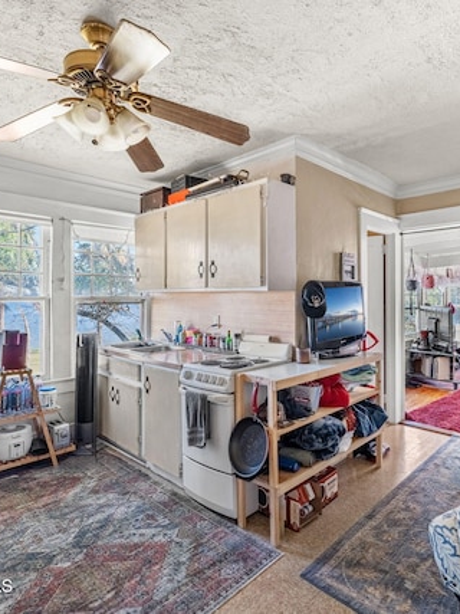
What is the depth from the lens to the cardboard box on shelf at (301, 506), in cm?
234.0
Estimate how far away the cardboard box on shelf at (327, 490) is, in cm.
252.7
